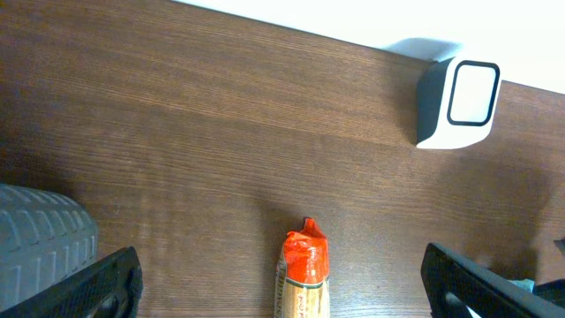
<question>How far from the camera would you say the spot at pixel (457, 252) is? Reply in plain English.</question>
<answer>That's 446 millimeters.</answer>
<question>which is nearer, the spot at pixel (274, 70) or the spot at pixel (105, 277)
Reply in plain English.</question>
<answer>Looks like the spot at pixel (105, 277).</answer>
<question>Of the spot at pixel (131, 89) and the spot at pixel (413, 250), is the latter farther from the camera?</question>
<answer>yep</answer>
<question>I'm checking: the spot at pixel (86, 161) further than 600 millimeters from the camera?</question>
<answer>nope</answer>
<question>I need to know if the spot at pixel (440, 98) is closer than 220 millimeters to the camera.</question>
<answer>nope</answer>
<question>Could you tell me how far apart the spot at pixel (86, 161) and the spot at pixel (413, 250) really are? Reply in plain English.</question>
<answer>About 464 millimeters.</answer>
